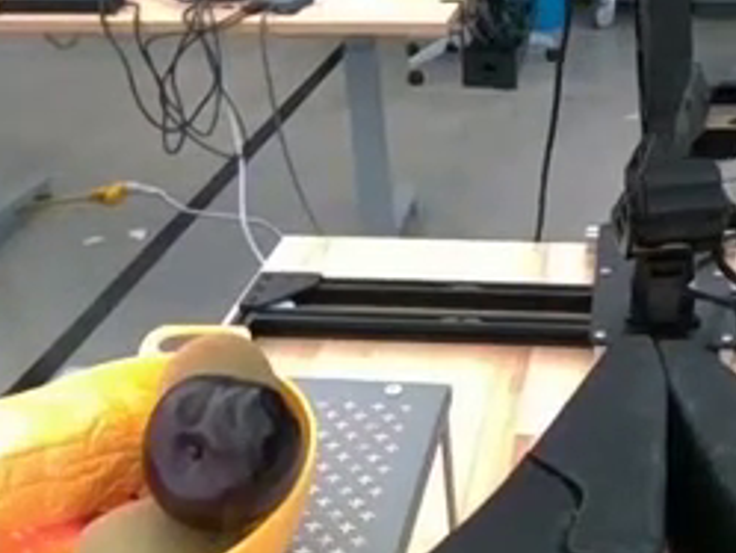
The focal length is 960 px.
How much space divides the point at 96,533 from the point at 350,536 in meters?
0.121

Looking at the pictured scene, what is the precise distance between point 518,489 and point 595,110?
360.8cm

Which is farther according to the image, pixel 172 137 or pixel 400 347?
pixel 172 137

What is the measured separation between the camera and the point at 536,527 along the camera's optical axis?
0.211 feet

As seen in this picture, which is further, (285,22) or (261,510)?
(285,22)

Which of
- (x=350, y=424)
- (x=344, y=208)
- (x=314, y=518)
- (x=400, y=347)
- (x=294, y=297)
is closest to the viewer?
(x=314, y=518)

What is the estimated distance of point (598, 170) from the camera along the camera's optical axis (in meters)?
3.086

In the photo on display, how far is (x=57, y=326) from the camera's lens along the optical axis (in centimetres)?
261.4

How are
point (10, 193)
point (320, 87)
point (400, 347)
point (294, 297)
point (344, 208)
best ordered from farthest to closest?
point (320, 87) → point (10, 193) → point (344, 208) → point (294, 297) → point (400, 347)

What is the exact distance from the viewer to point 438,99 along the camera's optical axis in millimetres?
3719

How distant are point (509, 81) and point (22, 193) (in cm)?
169.3

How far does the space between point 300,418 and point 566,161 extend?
2.904 m

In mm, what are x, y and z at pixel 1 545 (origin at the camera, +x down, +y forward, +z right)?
(99, 396, -132)

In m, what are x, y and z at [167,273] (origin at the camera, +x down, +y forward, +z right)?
(-0.013, 2.783, -0.527)

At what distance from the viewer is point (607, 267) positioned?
34.81 inches

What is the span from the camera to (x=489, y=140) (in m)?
3.346

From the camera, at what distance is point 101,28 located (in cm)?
218.2

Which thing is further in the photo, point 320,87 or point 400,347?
point 320,87

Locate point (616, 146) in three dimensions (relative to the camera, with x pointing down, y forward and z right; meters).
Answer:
(-0.453, 3.234, 0.862)

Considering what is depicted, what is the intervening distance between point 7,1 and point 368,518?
2.114 m

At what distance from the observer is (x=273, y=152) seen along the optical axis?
11.160 ft

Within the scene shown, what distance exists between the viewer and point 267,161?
3.329 m

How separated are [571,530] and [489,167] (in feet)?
10.291
